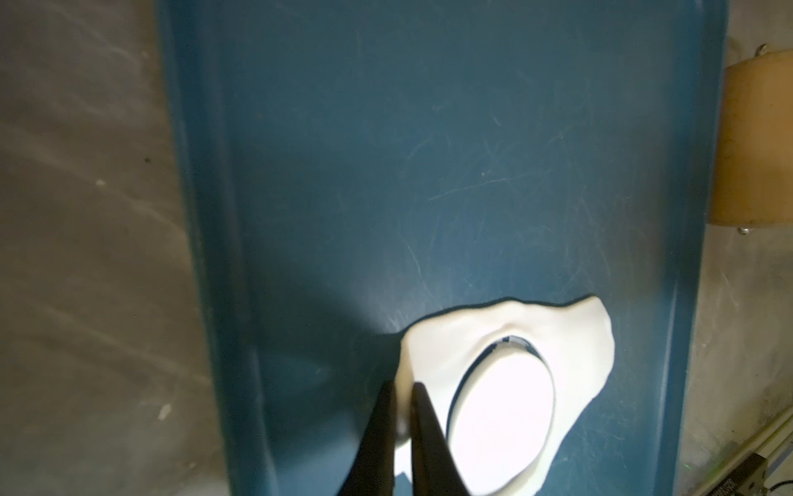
> What's the left-right separation from the fingertips to the blue board seen at 430,156?
Right 12 millimetres
> Give the depth of the blue board seen at 430,156 relative to the camera.
A) 214 millimetres
B) 101 millimetres
C) 452 millimetres
B
